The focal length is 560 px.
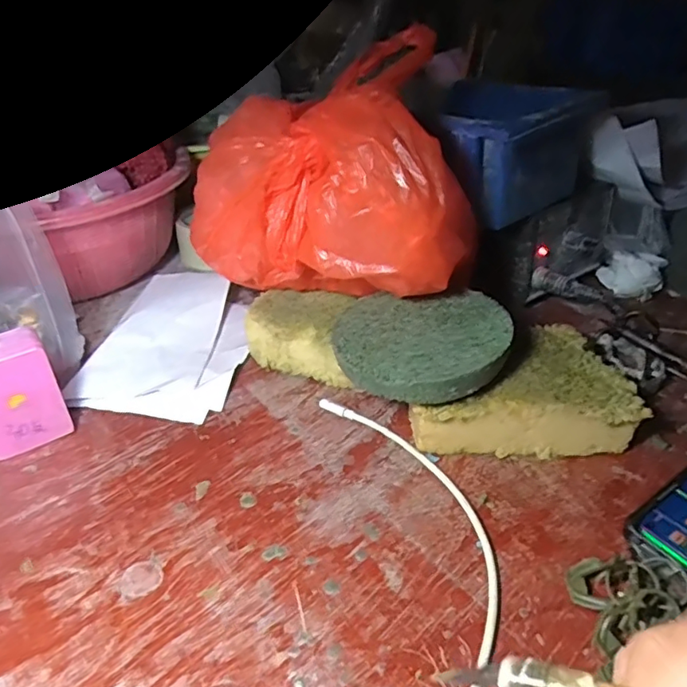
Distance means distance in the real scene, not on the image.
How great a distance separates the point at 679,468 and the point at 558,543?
10.3 cm

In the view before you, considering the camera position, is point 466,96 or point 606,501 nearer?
point 606,501

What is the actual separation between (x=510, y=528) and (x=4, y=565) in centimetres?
26.3

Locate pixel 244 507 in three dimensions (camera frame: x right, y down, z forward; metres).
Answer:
(-0.056, 0.092, 0.316)

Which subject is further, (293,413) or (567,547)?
(293,413)

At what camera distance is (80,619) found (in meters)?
0.26

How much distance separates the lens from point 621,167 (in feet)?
1.58

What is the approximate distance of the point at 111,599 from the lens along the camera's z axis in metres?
0.27

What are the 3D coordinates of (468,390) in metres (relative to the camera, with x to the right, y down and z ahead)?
(0.070, 0.027, 0.315)

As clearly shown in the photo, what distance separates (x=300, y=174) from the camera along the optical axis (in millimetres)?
351

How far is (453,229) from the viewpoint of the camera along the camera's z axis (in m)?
0.35

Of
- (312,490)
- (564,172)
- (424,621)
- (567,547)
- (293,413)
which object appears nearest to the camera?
(424,621)

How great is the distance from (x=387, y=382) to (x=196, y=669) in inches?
6.45

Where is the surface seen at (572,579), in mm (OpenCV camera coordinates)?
(111, 114, 271)

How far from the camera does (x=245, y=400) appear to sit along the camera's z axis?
393 millimetres

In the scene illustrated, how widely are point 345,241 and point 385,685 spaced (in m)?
0.22

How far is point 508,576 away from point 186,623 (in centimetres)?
15.5

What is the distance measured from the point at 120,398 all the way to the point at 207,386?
0.193 feet

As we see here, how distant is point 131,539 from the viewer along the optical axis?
0.975ft

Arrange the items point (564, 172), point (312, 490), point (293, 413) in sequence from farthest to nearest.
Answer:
point (564, 172)
point (293, 413)
point (312, 490)

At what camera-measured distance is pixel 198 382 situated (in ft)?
1.30

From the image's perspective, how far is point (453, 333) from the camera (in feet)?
1.12
